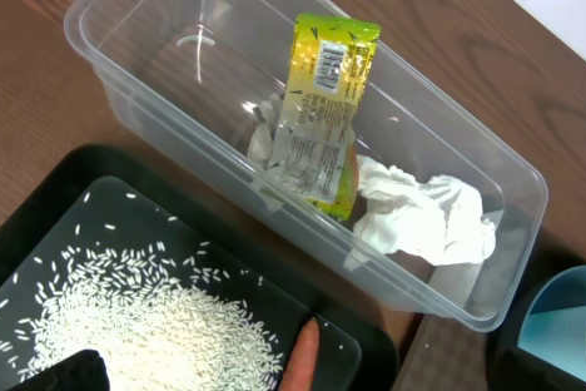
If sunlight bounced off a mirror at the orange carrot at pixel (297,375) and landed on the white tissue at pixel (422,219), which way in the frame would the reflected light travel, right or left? Right
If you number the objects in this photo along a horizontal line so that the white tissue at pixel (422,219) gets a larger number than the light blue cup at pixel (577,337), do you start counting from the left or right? Right
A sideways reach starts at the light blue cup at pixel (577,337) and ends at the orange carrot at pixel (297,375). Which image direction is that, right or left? Left
